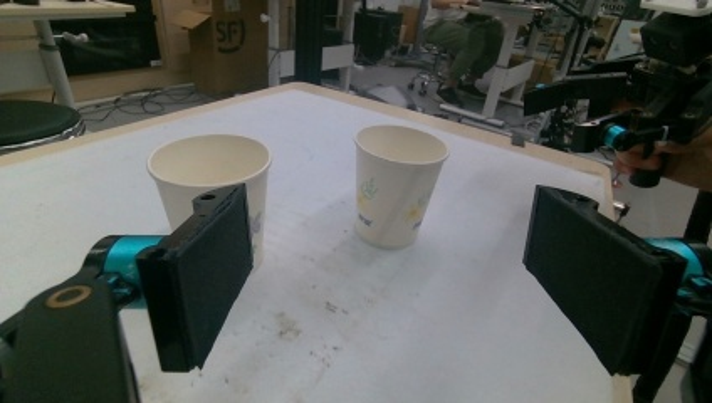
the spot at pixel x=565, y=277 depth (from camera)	84 mm
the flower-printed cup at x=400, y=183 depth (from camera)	253 mm
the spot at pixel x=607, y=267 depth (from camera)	71 mm
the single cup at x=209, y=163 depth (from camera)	250 mm
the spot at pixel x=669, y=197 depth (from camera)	2039 mm
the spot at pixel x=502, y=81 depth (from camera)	2552 mm
